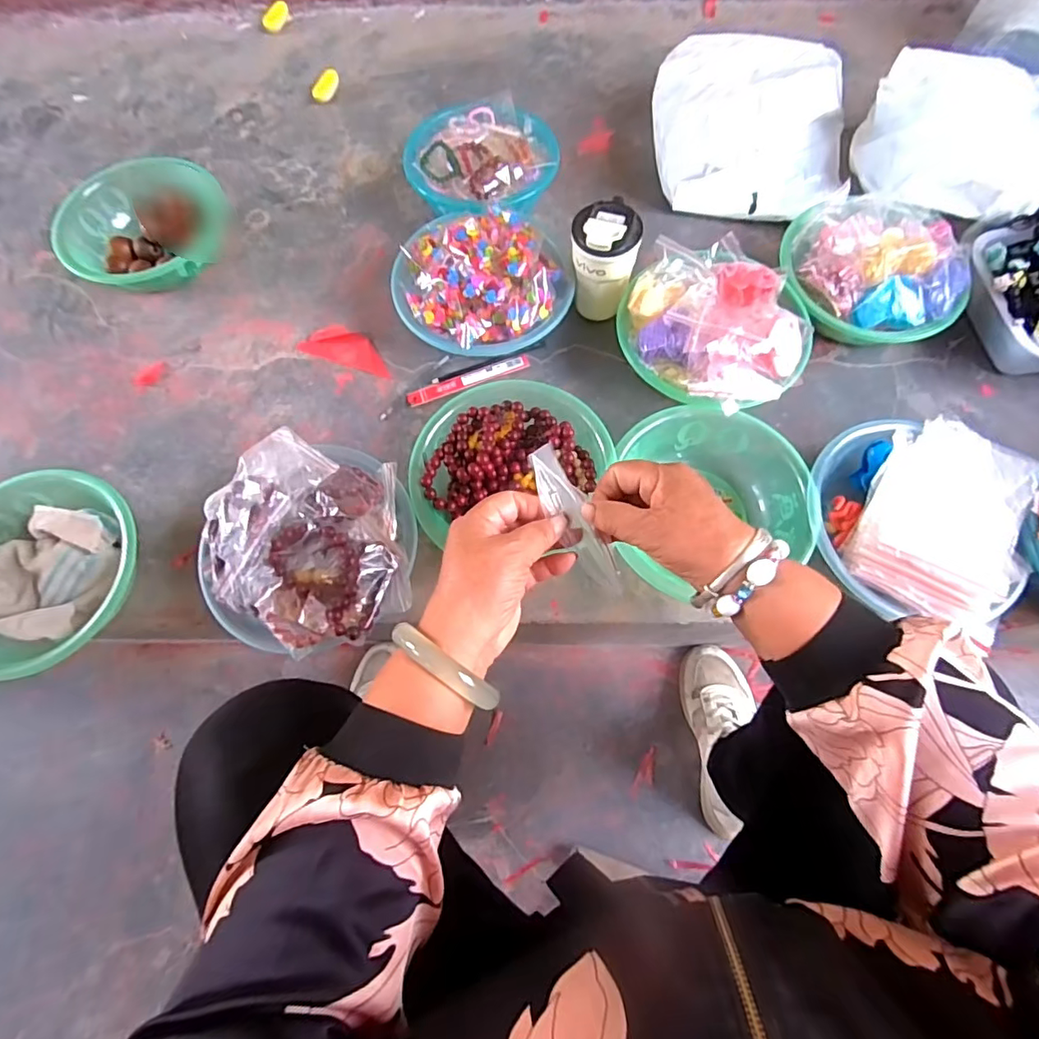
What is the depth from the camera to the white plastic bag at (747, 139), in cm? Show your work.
Edge pixels: (652, 127), (843, 127)
True span across the line of sight ≈ 29.7 cm
Apparent span = 843 − 652 = 191 px
Focal length ≈ 530 px
Depth = focal length × true span / apparent span = 530 × 29.7 / 191 = 82.4 cm
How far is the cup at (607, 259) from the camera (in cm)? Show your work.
Edge pixels: (607, 199), (607, 320)
True span across the line of sight ≈ 16.2 cm
Apparent span = 320 − 199 = 121 px
Depth = focal length × true span / apparent span = 530 × 16.2 / 121 = 71.0 cm
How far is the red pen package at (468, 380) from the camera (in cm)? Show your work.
Edge pixels: (406, 401), (527, 359)
True span across the line of sight ≈ 17.7 cm
Apparent span = √((527 − 406)² + (401 − 359)²) = 128 px
Depth = focal length × true span / apparent span = 530 × 17.7 / 128 = 73.3 cm
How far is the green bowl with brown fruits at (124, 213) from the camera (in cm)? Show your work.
Edge pixels: (49, 228), (228, 228)
True span across the line of sight ≈ 26.8 cm
Apparent span = 228 − 49 = 179 px
Depth = focal length × true span / apparent span = 530 × 26.8 / 179 = 79.4 cm
